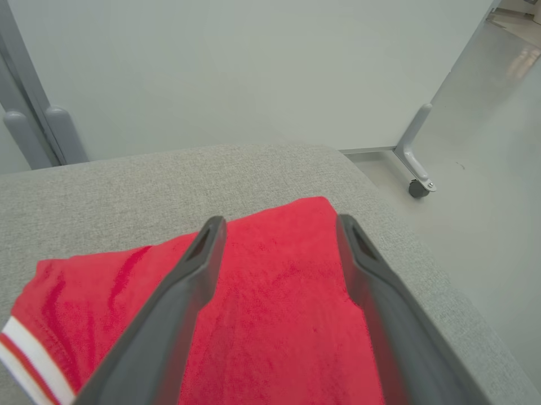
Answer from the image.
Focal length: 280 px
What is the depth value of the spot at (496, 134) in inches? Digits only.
49.6
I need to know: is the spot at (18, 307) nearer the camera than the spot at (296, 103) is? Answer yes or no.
Yes.
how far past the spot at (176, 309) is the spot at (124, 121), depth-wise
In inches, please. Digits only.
20.6
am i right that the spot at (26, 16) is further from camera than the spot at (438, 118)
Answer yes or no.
No.
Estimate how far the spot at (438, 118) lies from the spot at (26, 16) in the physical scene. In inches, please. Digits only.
57.8
